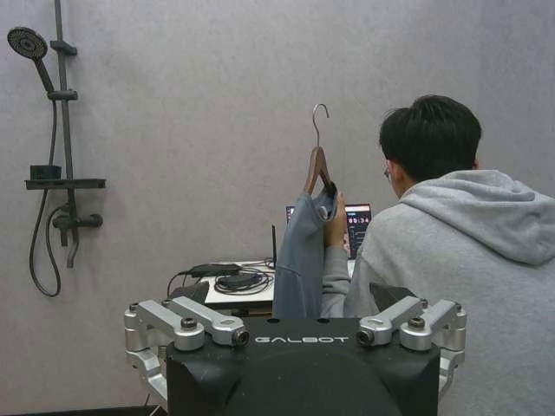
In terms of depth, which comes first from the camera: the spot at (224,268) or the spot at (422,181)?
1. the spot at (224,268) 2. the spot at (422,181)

2.

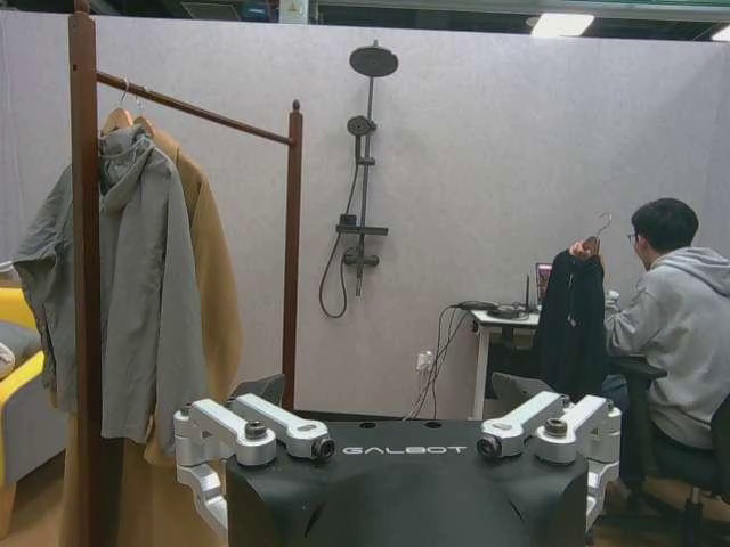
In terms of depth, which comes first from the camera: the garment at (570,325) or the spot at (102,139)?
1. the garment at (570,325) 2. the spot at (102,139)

2.

